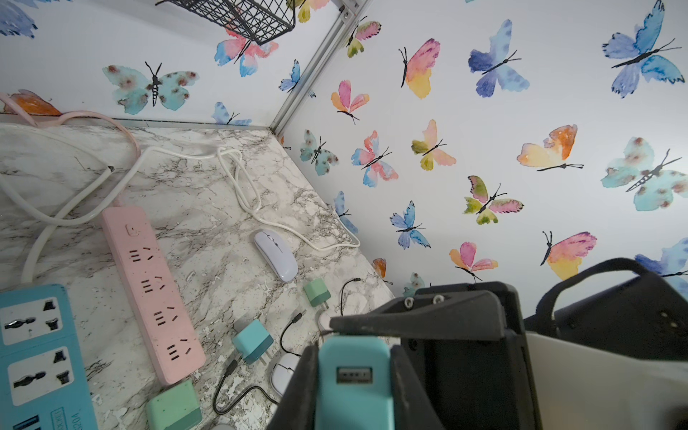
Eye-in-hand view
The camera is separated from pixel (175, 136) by 49.2 cm.
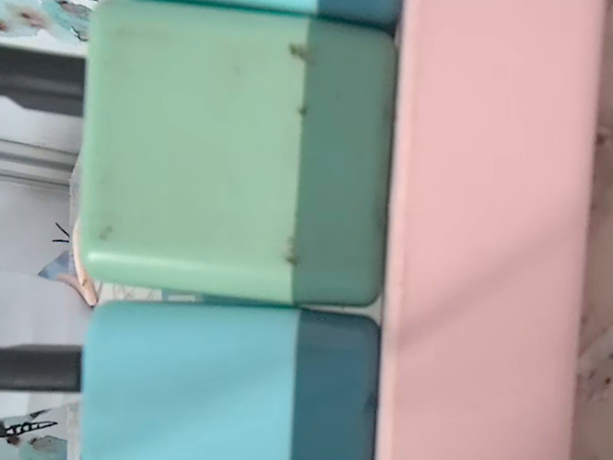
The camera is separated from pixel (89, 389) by 8.7 cm.
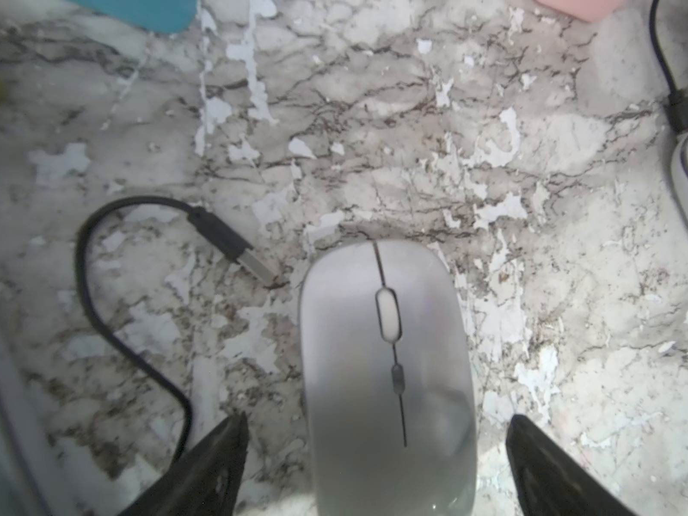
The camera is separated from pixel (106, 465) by 9.9 cm.
